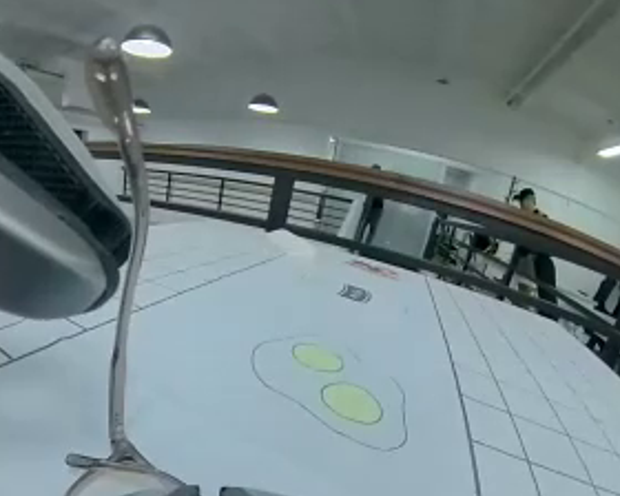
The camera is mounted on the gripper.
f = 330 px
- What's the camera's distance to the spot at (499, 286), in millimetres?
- I'd estimate 990 millimetres.
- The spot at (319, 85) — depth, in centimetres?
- 555.9 centimetres or so.
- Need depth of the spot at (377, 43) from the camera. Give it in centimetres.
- Depth: 472.0 centimetres.
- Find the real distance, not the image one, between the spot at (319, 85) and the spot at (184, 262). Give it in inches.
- ~226.8 inches
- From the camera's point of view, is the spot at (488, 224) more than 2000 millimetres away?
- no
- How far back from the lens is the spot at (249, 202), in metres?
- 6.317 metres.
